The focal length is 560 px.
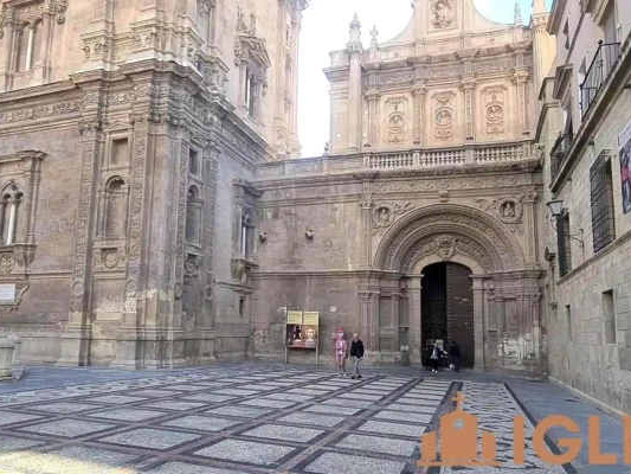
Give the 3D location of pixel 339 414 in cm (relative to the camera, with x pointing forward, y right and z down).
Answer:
(890, 37, 280)

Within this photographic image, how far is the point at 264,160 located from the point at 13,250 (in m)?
10.7

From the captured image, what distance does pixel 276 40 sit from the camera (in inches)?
1106

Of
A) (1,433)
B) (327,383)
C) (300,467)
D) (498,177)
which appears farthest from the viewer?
(498,177)

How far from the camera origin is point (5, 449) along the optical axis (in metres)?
5.63

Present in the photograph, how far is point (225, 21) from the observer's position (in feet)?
73.9

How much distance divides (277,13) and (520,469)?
1064 inches

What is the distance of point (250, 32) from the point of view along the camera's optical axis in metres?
24.4

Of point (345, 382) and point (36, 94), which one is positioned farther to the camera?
point (36, 94)

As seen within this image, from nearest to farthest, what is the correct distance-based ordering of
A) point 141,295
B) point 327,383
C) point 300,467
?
point 300,467 → point 327,383 → point 141,295

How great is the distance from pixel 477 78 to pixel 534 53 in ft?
7.87

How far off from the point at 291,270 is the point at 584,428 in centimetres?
1467

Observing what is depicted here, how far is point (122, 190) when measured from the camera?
17971 mm

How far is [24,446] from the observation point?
5.80m

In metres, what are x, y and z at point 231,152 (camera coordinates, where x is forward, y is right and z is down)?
(21.82, -3.29, -3.31)

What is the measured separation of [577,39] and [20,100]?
1801 cm

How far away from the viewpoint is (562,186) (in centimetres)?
1518

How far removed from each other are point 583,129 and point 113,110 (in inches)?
554

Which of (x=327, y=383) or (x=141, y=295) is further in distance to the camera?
(x=141, y=295)

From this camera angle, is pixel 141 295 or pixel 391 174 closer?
pixel 141 295

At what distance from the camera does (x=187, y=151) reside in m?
18.4

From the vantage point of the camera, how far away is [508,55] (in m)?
24.6

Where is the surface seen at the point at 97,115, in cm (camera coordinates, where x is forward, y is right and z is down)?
(1820, -716, -399)
